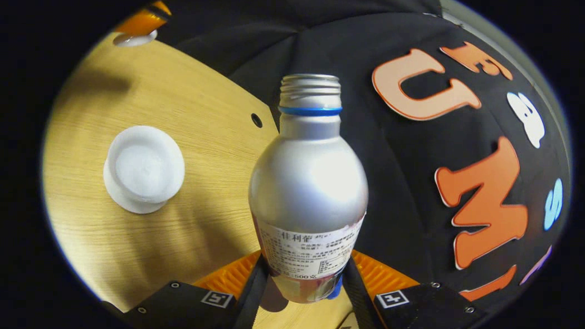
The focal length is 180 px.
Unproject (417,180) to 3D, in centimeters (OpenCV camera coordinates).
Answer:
(31.8, 4.1, 37.7)

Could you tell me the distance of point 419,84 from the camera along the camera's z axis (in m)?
0.389

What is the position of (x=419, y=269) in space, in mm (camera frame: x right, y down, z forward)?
(355, 331, 323)

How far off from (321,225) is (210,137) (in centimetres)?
34.3

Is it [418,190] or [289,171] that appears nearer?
[289,171]

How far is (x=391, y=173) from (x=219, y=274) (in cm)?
45.4

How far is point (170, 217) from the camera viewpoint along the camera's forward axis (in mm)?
194

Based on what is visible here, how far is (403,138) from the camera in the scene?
0.409 meters

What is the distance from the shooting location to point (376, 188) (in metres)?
0.437

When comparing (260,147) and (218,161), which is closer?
(218,161)

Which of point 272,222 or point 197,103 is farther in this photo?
point 197,103

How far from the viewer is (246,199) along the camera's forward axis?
35.1cm

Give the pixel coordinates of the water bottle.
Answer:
(308, 193)

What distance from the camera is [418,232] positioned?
0.353m

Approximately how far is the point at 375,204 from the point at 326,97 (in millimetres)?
443

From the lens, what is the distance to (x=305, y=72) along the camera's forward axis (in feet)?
1.873

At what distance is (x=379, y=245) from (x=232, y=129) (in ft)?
1.728

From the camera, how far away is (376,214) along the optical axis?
426 mm
